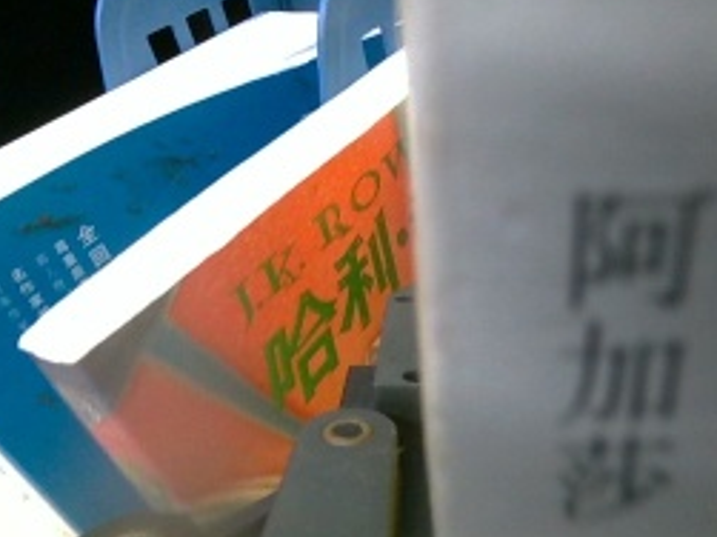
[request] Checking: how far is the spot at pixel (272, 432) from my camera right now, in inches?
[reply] ~5.0 in
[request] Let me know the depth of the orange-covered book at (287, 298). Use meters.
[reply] ~0.135 m
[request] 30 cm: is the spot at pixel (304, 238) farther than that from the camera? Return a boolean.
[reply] false
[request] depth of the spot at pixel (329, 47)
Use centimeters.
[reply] ~16.8 cm
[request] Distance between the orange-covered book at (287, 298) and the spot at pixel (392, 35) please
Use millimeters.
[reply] ~95 mm
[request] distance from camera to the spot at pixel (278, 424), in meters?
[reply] ~0.129 m
